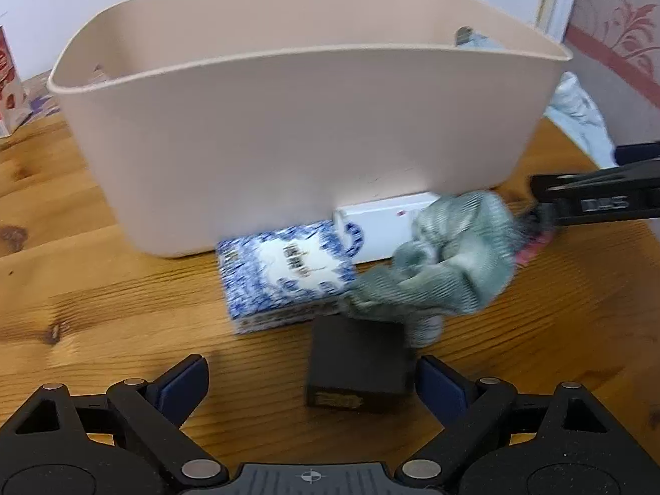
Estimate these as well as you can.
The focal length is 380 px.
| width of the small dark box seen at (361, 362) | 4.0 cm. |
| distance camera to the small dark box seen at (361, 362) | 14.1 cm. |
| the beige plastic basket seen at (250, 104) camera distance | 12.6 cm. |
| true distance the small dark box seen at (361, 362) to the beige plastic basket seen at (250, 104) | 10.6 cm. |
